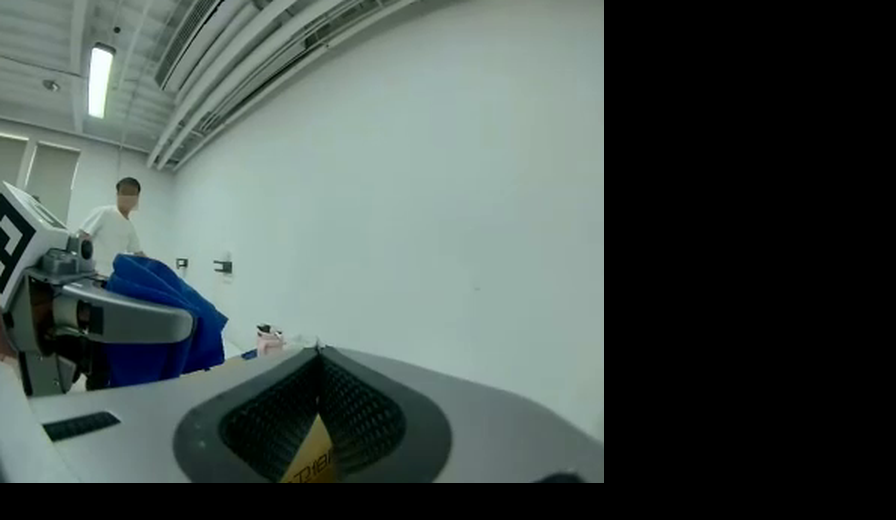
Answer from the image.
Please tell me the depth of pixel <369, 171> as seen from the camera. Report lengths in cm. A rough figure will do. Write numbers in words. One hundred four centimetres.
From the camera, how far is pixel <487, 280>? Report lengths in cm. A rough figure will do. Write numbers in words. Sixty-five centimetres.
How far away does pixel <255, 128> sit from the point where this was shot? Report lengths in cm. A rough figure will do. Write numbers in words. One hundred eighty-four centimetres.
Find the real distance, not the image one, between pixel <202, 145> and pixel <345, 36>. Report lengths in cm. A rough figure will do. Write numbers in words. Two hundred eleven centimetres.
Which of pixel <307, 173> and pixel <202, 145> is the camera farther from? Pixel <202, 145>.
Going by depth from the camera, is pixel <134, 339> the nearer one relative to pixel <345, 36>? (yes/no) Yes.
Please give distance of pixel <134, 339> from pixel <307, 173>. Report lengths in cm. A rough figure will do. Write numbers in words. One hundred twenty-nine centimetres.
